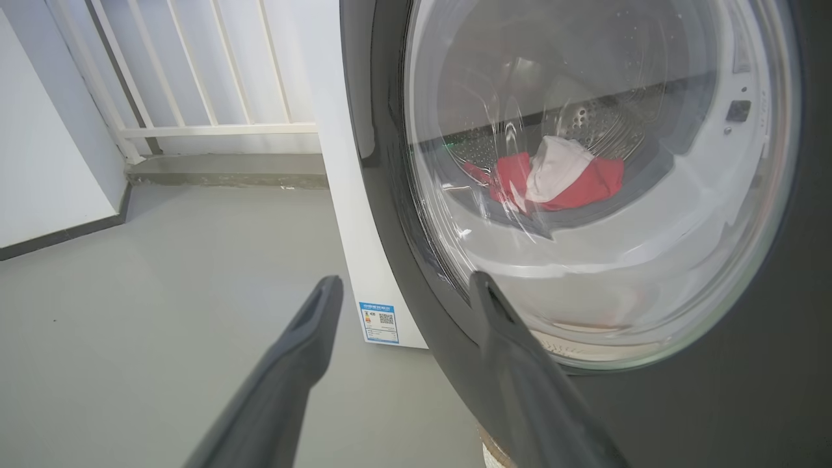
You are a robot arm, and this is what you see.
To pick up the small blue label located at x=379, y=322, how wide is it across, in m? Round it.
Around 0.07 meters
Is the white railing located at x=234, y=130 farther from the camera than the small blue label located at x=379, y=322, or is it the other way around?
The white railing
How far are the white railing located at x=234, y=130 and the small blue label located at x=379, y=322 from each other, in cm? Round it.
Around 104 centimeters
